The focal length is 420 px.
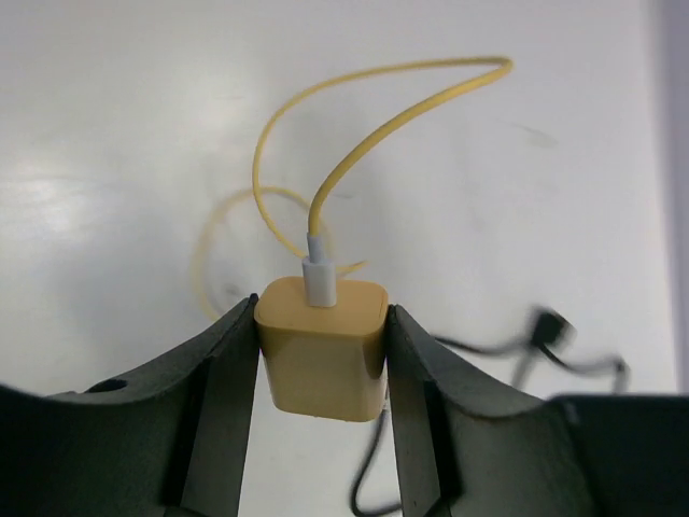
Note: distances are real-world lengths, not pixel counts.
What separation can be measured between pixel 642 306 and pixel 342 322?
0.583m

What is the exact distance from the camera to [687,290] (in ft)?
1.747

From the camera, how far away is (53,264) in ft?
0.937

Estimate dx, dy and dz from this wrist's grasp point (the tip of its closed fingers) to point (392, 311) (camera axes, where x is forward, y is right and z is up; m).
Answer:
(-0.015, 0.022, 0.002)

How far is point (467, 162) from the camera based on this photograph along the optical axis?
402 mm

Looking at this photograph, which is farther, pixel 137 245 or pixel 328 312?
pixel 137 245

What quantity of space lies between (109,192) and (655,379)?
28.38 inches

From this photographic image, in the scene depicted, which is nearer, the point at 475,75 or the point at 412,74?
the point at 412,74

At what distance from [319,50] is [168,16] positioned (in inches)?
4.32

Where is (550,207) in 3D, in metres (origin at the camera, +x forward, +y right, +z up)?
(0.456, 0.226, 0.059)

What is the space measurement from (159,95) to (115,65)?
3.1 centimetres

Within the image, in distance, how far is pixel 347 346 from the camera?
0.425ft

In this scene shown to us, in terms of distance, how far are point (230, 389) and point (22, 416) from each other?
6.5 cm

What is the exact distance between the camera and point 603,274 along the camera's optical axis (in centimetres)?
51.1

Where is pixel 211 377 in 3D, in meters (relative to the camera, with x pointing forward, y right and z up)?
(0.087, -0.027, -0.024)

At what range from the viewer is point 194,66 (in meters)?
0.297

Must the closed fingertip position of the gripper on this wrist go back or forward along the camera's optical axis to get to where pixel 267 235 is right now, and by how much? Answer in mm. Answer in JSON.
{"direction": "forward", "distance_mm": 191}

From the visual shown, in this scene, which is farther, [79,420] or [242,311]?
[242,311]

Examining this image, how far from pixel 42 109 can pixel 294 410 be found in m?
0.259

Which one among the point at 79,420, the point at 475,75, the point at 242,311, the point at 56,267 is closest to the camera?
the point at 79,420

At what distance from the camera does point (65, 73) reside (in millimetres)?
269

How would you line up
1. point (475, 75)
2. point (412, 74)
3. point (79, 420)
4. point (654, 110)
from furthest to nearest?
point (654, 110) → point (475, 75) → point (412, 74) → point (79, 420)

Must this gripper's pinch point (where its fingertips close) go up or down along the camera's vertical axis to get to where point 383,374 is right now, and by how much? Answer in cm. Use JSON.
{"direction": "down", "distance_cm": 2.1}

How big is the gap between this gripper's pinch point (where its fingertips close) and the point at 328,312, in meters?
0.015

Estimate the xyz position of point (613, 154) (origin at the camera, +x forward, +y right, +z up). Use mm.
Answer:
(477, 309, 122)

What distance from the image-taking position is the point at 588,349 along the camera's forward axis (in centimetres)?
52.9

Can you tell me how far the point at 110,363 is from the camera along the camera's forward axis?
312mm
